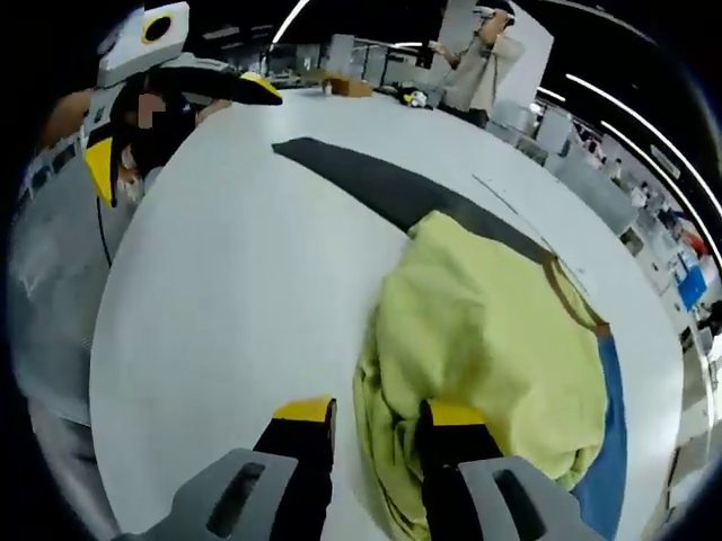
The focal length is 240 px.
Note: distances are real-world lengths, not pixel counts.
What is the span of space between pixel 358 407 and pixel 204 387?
0.10 metres

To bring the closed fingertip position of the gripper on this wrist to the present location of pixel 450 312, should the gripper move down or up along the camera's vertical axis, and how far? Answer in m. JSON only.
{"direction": "up", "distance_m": 0.042}

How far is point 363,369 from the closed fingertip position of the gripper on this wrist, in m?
0.02

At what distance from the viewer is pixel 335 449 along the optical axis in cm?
10.8

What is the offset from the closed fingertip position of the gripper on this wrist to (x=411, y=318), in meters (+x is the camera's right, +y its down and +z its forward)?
(0.011, -0.038, 0.011)

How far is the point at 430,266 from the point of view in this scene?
0.17 meters

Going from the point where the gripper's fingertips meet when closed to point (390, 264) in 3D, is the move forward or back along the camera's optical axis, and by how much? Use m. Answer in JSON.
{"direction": "forward", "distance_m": 0.073}

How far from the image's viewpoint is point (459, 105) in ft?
3.39

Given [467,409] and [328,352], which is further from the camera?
[328,352]

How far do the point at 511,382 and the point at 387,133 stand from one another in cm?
55.3

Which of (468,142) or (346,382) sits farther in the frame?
(468,142)

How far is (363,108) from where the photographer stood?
0.68 meters

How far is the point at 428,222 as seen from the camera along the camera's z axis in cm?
21.9

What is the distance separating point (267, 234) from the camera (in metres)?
0.20

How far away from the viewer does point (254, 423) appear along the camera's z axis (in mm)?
108

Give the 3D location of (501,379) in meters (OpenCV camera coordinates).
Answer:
(0.060, 0.042, 0.094)

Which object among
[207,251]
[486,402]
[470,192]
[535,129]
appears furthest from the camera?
[535,129]

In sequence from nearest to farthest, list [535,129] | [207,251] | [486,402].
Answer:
1. [486,402]
2. [207,251]
3. [535,129]

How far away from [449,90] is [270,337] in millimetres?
1624

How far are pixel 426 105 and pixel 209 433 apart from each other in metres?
1.39

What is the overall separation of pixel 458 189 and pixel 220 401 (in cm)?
37.6

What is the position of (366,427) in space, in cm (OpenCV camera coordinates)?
(-0.4, 7.8, 11.9)

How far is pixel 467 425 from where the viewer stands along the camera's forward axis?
3.08 inches

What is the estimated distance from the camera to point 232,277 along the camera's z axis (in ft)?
0.55

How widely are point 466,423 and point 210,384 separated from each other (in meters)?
0.14

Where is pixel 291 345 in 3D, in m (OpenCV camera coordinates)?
(-0.051, 0.036, 0.143)

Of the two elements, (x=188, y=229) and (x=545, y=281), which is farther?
(x=545, y=281)
